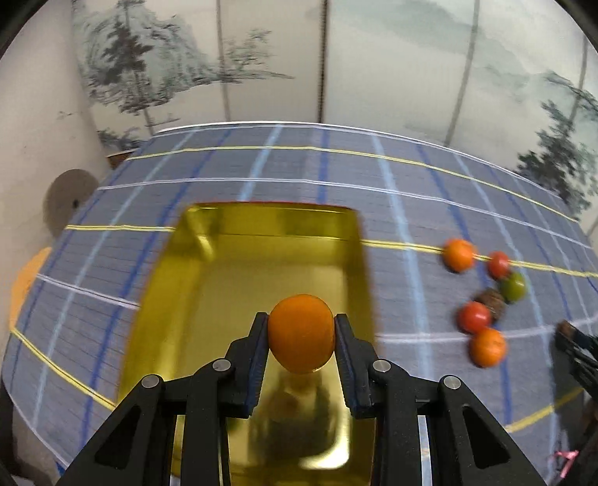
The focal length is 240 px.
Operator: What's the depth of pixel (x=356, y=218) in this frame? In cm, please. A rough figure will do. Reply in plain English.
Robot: From the viewpoint of this photo, pixel (x=356, y=218) is 21 cm away.
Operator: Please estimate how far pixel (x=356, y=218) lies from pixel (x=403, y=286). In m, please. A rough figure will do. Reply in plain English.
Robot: The actual distance between pixel (x=356, y=218) and pixel (x=403, y=286) is close to 0.08 m.
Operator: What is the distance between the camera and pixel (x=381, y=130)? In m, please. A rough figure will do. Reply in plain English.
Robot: From the lens, pixel (x=381, y=130) is about 0.77 m away.
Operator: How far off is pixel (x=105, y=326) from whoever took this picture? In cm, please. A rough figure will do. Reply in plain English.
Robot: Pixel (x=105, y=326) appears at a camera distance of 18 cm.
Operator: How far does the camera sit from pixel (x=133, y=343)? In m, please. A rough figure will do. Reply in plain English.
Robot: Seen from the camera, pixel (x=133, y=343) lies at a depth of 0.13 m.
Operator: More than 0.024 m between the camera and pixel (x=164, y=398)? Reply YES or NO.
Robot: YES
